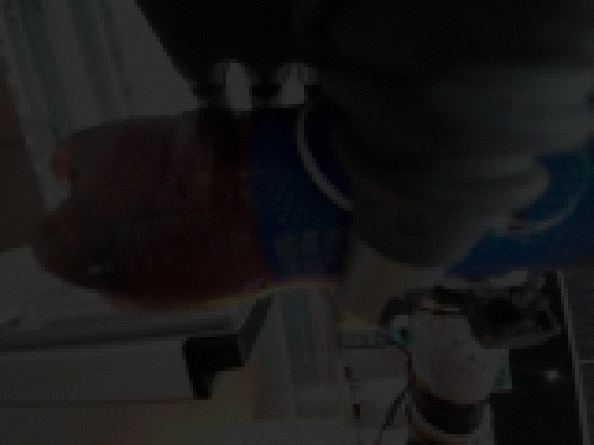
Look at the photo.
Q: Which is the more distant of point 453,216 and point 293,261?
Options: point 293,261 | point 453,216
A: point 293,261
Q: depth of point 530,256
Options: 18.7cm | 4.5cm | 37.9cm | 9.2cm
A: 9.2cm
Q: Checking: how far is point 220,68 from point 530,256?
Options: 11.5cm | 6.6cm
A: 11.5cm
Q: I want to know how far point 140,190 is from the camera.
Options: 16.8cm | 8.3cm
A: 8.3cm
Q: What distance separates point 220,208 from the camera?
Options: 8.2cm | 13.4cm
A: 8.2cm
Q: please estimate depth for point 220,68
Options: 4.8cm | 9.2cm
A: 9.2cm
